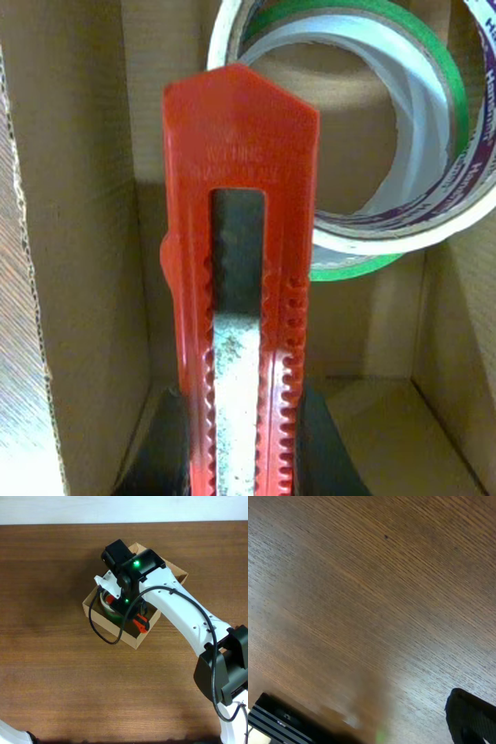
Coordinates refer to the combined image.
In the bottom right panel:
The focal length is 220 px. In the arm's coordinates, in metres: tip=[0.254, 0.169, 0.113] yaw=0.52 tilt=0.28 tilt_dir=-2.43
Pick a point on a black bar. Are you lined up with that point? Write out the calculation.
Black bar: at (291, 720)
Where the gripper would land: (377, 594)
Error right in the picture ≈ -0.103 m
Error up in the picture ≈ -0.200 m
Picture right, in the arm's axes = (cos(yaw), sin(yaw)) = (cos(0.52), sin(0.52)) = (0.868, 0.497)
Picture up, in the arm's axes = (-sin(yaw), cos(yaw)) = (-0.497, 0.868)
Move = error right * picture right + error up * picture up = -0.103 * (0.868, 0.497) + (-0.200) * (-0.497, 0.868) = (0.010, -0.225) m
Goal = tip + move = (0.254, 0.169) + (0.010, -0.225) = (0.264, -0.056) m
Distance to move = sqrt(0.010^2 + (-0.225)^2) = 0.225 m
Lined up (within 0.02 m)? 0.225 >= 0.02, so no
